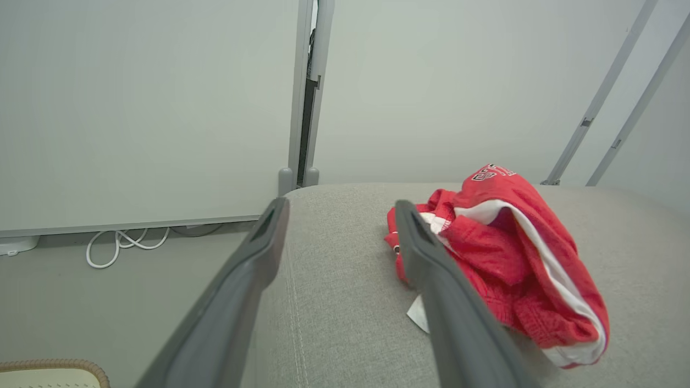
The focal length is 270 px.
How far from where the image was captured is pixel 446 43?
0.702 metres

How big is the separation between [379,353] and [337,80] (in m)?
0.624

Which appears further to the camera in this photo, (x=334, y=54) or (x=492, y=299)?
(x=334, y=54)

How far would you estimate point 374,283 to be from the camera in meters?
0.307

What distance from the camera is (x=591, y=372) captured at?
243 millimetres

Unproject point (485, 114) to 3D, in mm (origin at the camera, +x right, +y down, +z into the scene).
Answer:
(457, -261, 864)

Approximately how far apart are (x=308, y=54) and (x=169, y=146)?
0.406 m

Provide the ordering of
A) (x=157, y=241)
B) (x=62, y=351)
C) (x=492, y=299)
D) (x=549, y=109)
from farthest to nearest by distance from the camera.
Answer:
1. (x=549, y=109)
2. (x=157, y=241)
3. (x=62, y=351)
4. (x=492, y=299)

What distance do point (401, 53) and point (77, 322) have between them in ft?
3.219

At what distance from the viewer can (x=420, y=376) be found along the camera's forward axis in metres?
0.227

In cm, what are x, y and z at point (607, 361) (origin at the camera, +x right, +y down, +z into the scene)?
(26.6, 17.0, 25.4)

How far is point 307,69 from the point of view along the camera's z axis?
0.653 m

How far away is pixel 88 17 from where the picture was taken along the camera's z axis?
0.468m

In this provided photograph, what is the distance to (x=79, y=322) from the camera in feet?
1.795

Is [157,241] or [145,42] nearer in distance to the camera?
[145,42]

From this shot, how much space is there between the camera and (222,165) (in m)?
0.709

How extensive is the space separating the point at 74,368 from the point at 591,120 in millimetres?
1576

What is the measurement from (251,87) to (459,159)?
71.2cm

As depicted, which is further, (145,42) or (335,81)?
(335,81)

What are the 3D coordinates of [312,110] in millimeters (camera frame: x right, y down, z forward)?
(-88, -222, 710)

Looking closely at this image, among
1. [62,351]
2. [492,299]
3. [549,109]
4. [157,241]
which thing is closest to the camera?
[492,299]

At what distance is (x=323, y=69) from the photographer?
65.9cm

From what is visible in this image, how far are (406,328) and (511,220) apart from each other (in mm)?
143
